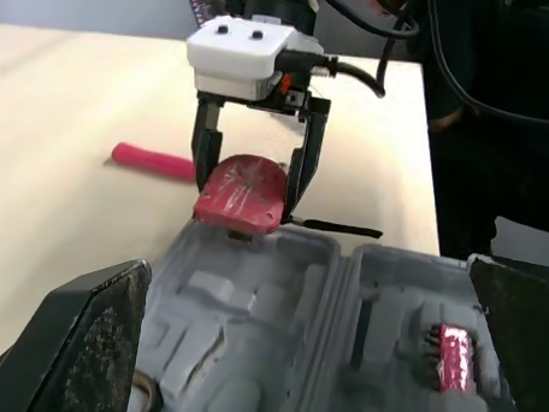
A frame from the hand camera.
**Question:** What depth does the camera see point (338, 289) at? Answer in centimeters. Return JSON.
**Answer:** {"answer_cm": 30.9}

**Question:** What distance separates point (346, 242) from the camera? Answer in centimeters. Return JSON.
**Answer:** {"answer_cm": 37.3}

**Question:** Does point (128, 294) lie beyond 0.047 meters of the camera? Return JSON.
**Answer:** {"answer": true}

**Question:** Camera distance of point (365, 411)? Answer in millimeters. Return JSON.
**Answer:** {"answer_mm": 245}

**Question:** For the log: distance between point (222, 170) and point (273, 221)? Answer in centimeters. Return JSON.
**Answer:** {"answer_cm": 5.6}

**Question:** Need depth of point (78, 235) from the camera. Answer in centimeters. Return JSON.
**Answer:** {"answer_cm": 36.6}

